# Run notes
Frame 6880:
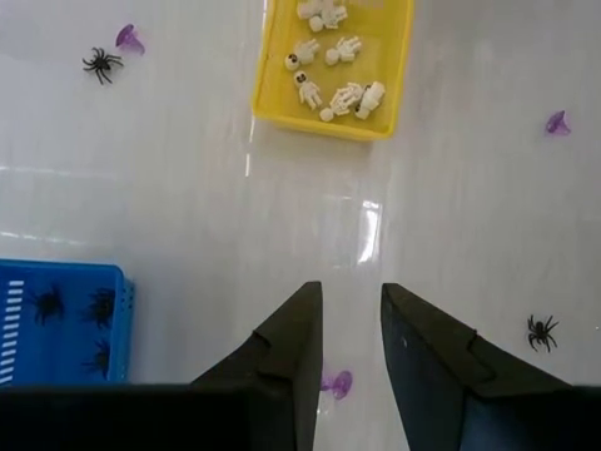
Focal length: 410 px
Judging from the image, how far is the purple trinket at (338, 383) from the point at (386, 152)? 20.8 centimetres
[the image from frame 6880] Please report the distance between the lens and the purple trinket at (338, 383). 34.6 centimetres
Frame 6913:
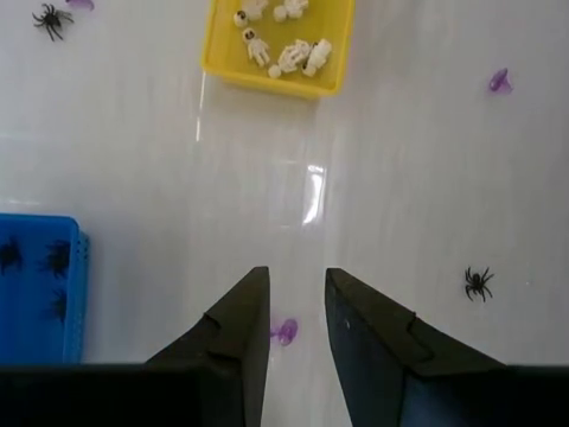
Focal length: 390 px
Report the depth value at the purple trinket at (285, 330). 34.9 centimetres
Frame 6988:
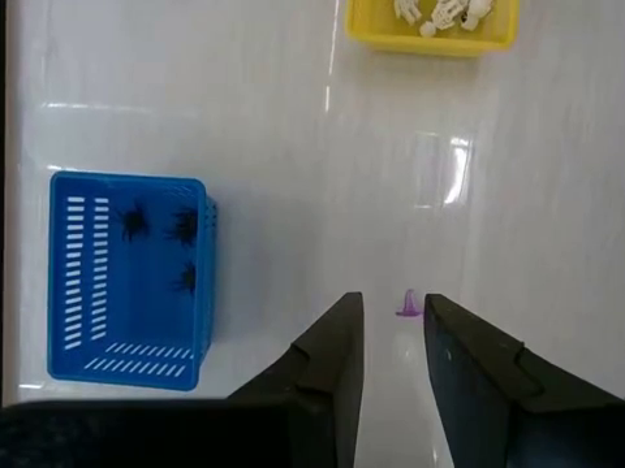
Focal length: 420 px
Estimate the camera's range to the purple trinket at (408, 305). 33.9 centimetres
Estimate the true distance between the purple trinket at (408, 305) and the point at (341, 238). 7.8 centimetres
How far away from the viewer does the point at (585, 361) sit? 31.9 centimetres
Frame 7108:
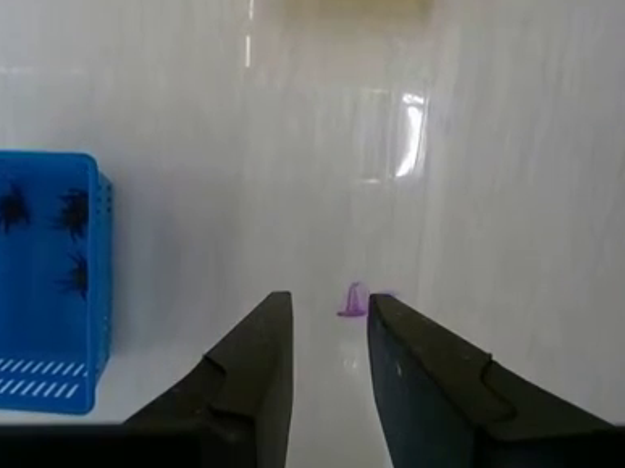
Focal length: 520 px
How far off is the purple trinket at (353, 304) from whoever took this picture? 34.9 centimetres
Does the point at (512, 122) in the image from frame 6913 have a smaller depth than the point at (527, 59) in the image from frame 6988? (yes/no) no
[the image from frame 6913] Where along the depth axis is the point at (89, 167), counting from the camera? 33.6 centimetres
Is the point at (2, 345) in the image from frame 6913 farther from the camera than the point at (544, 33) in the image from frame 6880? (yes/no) no
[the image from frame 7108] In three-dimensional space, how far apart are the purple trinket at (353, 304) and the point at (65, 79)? 24.2 centimetres
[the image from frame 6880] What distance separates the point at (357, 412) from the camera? 34.4 centimetres
